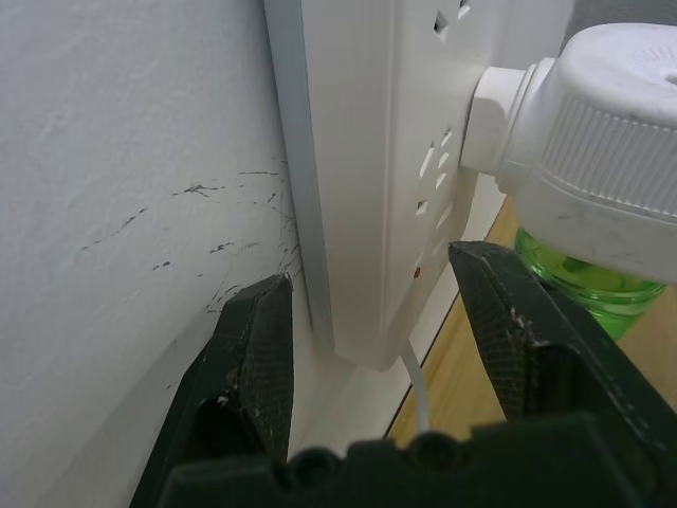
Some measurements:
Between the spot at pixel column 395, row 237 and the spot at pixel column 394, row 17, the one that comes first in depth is the spot at pixel column 394, row 17.
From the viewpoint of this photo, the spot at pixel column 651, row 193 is 8.0 cm away.
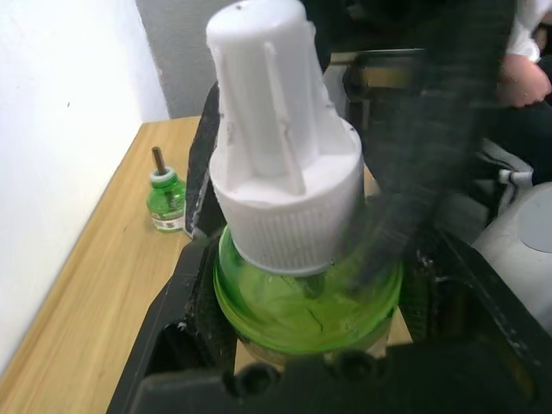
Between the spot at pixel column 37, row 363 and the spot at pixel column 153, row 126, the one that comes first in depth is the spot at pixel column 37, row 363.
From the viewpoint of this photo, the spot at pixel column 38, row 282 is 25.6 cm away.
